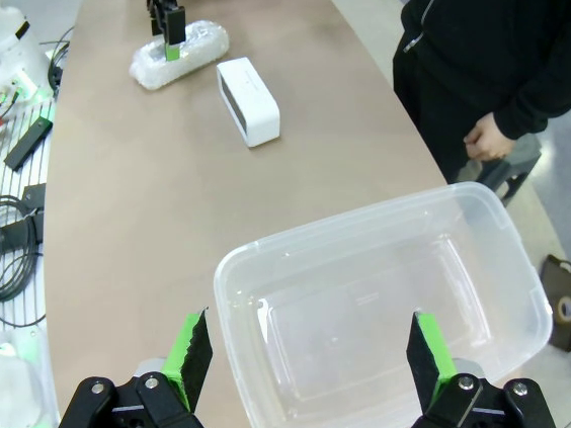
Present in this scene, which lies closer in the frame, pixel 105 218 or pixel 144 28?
pixel 105 218

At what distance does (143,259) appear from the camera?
452 millimetres

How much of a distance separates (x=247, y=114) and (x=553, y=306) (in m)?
1.54

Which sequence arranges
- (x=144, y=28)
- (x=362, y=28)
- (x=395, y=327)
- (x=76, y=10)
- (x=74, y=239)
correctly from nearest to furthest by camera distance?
(x=395, y=327), (x=74, y=239), (x=144, y=28), (x=362, y=28), (x=76, y=10)

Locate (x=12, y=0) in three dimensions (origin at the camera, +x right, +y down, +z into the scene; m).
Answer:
(-2.825, -2.212, 2.560)

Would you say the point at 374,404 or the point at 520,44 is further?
the point at 520,44

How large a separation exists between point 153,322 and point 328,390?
0.22m

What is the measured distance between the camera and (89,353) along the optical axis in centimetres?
39.6

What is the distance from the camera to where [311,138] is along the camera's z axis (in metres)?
0.53

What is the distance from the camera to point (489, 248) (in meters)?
0.40

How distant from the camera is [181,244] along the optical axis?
1.515ft

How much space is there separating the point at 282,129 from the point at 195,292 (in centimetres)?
27.0

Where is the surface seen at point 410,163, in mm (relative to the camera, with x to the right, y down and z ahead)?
(183, -74, 515)

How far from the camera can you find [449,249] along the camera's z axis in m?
0.45

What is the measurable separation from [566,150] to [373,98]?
189.7 cm

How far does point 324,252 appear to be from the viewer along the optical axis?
40.8 centimetres

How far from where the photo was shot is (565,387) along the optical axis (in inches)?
44.18

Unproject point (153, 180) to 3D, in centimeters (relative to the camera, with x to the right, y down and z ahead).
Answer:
(-19.0, -4.8, 50.4)

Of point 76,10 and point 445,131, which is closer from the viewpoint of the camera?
point 445,131

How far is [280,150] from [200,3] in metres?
0.46

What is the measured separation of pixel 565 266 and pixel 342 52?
1.48 m

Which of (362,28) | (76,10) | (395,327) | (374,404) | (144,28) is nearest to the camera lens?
(374,404)

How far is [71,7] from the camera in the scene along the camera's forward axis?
7.497 feet
